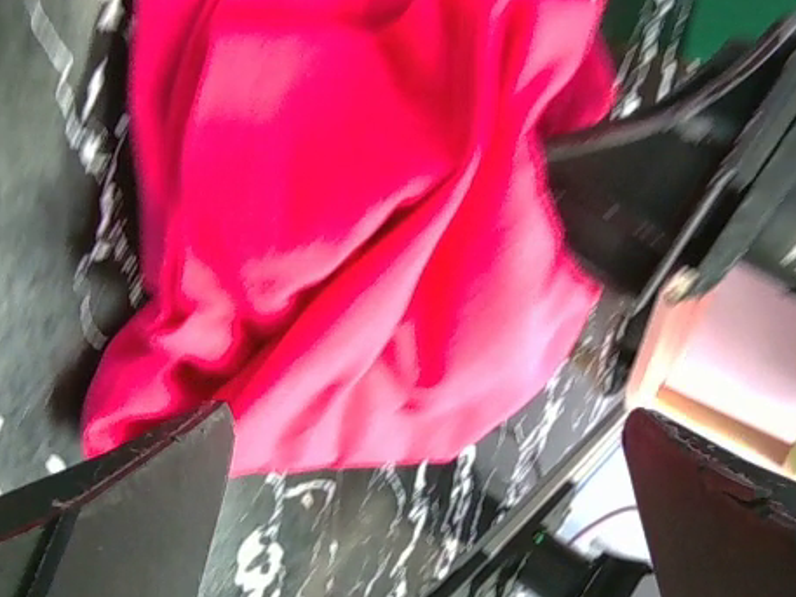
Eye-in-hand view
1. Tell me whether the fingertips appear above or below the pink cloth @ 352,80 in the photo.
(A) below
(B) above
(A) below
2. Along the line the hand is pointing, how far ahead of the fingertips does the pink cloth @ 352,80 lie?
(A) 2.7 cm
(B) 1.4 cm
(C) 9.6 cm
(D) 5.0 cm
(C) 9.6 cm
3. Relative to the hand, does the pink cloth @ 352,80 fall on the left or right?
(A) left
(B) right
(A) left
